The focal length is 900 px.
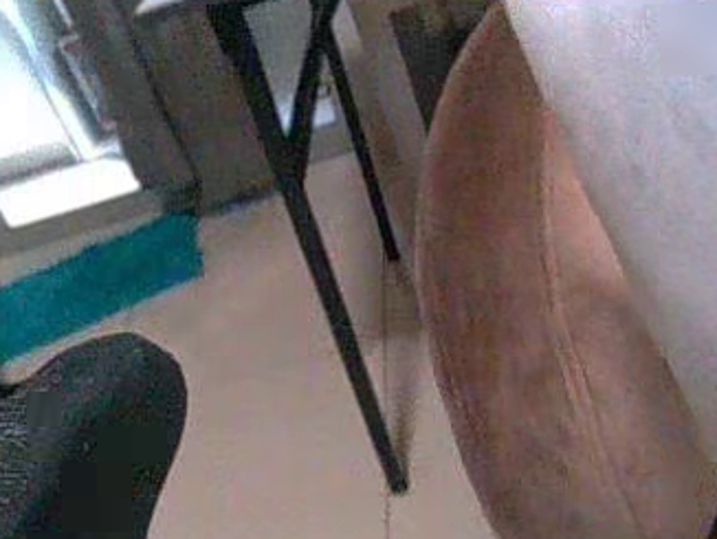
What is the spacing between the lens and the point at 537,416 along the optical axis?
0.461 metres

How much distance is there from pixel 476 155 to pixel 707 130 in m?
0.295

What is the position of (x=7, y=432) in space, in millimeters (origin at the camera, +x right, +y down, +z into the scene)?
(-28, 13, 73)

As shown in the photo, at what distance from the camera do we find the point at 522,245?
48.0 cm

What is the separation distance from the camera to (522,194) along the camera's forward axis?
19.39 inches

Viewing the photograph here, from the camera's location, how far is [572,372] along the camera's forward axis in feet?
1.535

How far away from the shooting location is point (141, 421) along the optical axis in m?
0.089

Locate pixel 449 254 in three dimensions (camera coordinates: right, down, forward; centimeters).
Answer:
(5.0, -0.8, 49.0)

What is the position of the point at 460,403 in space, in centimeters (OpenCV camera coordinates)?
(5.5, 7.1, 47.4)

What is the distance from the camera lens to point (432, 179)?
518mm

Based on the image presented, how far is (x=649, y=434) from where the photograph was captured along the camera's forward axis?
1.623 ft

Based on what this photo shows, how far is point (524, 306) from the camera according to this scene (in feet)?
1.539

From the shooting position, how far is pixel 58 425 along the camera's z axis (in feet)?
0.240
